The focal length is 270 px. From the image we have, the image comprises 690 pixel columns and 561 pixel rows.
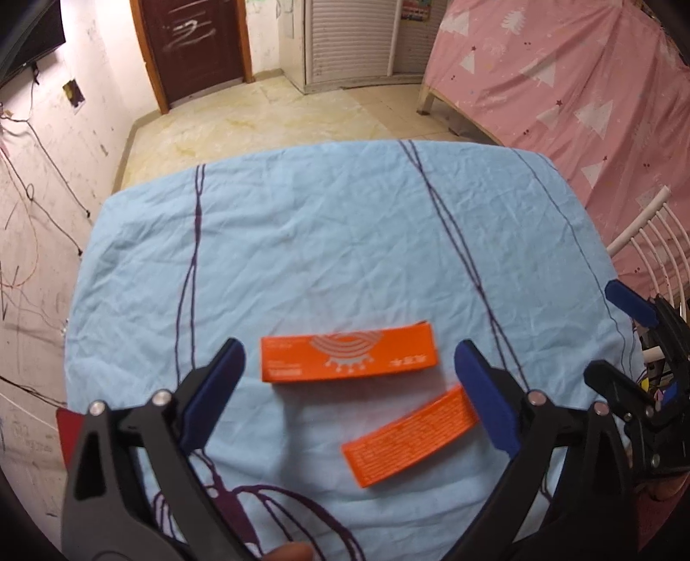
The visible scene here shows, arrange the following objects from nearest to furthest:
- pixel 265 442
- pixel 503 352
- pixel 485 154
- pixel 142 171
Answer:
pixel 265 442, pixel 503 352, pixel 485 154, pixel 142 171

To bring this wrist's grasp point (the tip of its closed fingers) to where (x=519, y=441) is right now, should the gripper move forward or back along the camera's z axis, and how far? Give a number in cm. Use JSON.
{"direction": "back", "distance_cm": 7.6}

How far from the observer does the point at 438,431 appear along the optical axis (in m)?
0.111

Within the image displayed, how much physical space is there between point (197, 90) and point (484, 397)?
2700mm

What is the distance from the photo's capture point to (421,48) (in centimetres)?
167.5

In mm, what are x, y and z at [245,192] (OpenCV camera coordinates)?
(-87, -67, 204)

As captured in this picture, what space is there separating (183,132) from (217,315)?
6.605ft

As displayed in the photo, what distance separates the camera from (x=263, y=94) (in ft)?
5.588

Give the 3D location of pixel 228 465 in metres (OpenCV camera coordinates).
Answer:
(-0.069, 0.111, 0.111)

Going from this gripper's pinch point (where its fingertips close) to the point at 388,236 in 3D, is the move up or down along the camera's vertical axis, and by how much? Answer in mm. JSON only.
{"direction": "up", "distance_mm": 61}

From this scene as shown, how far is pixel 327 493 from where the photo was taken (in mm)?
109

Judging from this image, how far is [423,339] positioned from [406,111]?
198.8cm

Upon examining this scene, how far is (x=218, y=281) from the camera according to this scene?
0.547 ft

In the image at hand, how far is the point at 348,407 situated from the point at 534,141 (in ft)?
4.861

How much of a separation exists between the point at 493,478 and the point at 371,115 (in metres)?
1.911

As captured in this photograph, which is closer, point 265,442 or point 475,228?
point 265,442

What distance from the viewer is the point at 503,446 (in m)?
0.062

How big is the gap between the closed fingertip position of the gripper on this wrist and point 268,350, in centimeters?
4.1

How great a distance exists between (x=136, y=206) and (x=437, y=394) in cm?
29.7

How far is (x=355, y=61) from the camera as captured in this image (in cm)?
159.5

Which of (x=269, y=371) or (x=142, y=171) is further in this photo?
(x=142, y=171)

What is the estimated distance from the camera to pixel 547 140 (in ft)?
3.038

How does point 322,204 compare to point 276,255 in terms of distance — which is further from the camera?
point 322,204

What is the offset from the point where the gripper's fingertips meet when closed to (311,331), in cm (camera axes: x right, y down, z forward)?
(-2.2, 0.1, 2.6)

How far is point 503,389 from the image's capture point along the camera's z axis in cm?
7.4

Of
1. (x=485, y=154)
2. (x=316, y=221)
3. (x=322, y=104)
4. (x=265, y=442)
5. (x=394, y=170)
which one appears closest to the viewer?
(x=265, y=442)

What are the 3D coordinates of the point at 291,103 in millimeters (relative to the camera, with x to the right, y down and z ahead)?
(-423, -1229, 1628)
